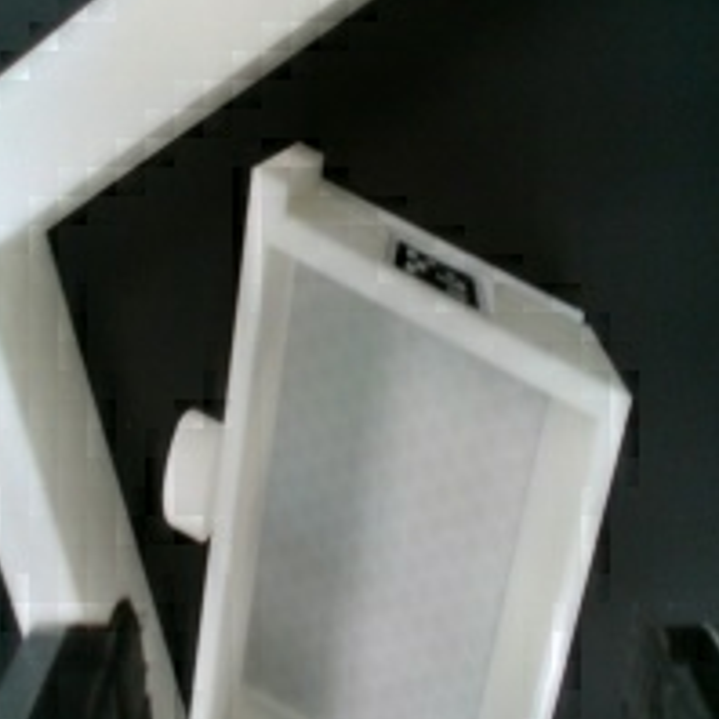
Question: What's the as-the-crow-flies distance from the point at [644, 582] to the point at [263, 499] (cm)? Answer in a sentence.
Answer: The distance is about 11.5 cm.

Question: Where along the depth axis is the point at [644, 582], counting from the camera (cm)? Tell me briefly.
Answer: About 17.1 cm from the camera.

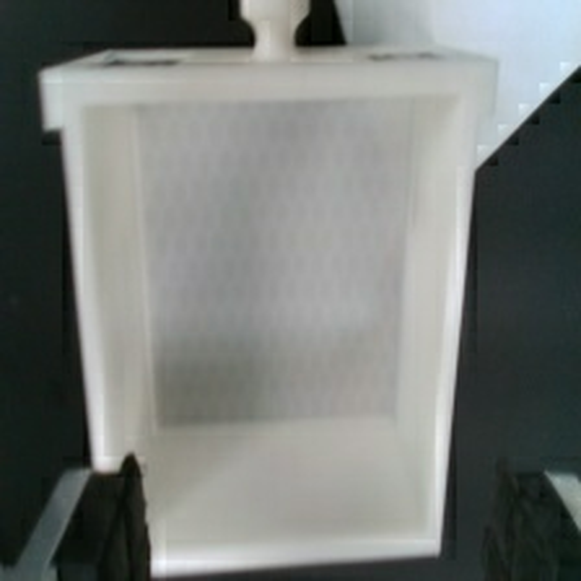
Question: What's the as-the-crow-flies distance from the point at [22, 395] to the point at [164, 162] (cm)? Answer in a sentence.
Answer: The distance is about 8.3 cm.

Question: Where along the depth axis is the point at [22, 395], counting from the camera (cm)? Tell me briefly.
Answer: About 16.5 cm from the camera.

